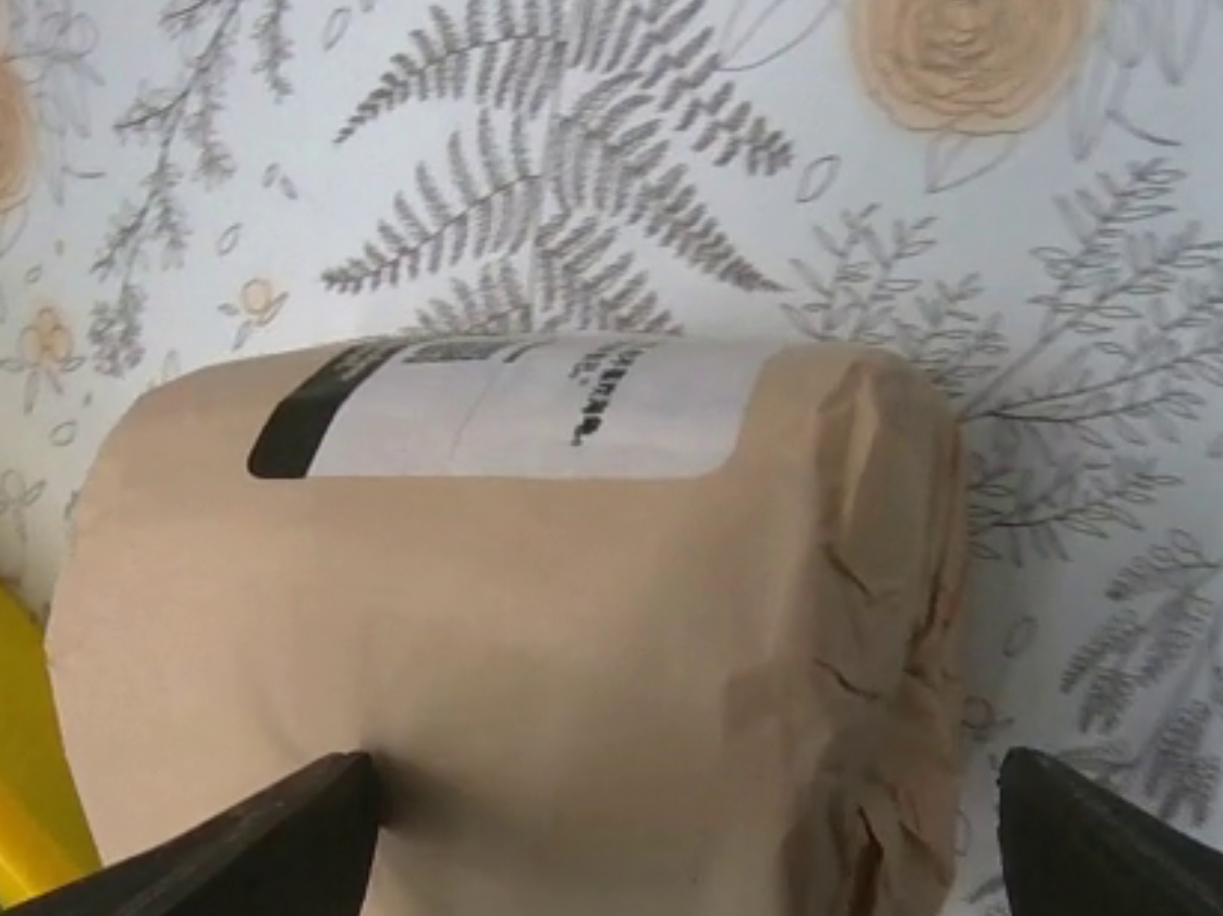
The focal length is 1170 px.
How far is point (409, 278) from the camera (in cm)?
24.3
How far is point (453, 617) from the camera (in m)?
0.14
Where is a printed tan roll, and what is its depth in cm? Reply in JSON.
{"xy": [617, 593], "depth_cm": 13.1}
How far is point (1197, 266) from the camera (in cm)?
18.9
